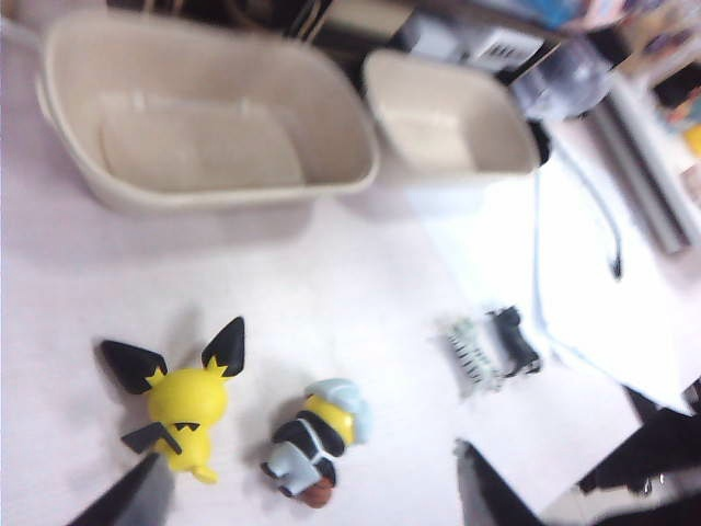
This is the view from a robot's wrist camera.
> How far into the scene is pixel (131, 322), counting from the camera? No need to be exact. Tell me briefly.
Looking through the camera, pixel (131, 322) is about 241 millimetres away.
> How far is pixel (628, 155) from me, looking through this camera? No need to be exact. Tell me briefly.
The camera sees pixel (628, 155) at a depth of 679 millimetres.
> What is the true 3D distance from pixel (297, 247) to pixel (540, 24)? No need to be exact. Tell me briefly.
distance from pixel (297, 247) to pixel (540, 24) is roughly 281 millimetres
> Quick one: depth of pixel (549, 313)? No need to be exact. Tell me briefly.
The z-distance from the camera to pixel (549, 313) is 443 millimetres.
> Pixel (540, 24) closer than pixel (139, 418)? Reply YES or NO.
NO
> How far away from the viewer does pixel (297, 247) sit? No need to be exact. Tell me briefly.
Pixel (297, 247) has a depth from the camera of 317 millimetres.
